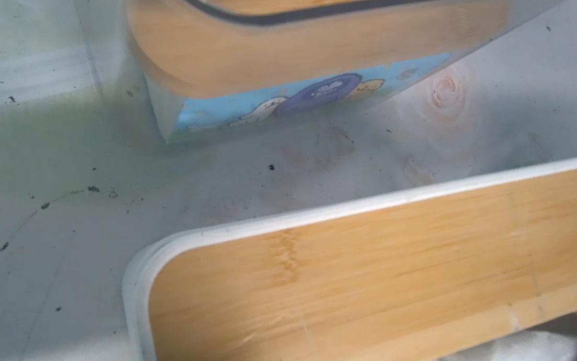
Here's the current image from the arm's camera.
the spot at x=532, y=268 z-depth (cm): 12.3
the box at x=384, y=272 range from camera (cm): 10.2
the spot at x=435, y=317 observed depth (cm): 10.5
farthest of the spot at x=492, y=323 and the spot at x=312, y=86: spot at x=312, y=86
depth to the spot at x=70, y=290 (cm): 13.6
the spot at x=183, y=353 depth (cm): 7.2
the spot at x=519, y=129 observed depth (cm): 31.2
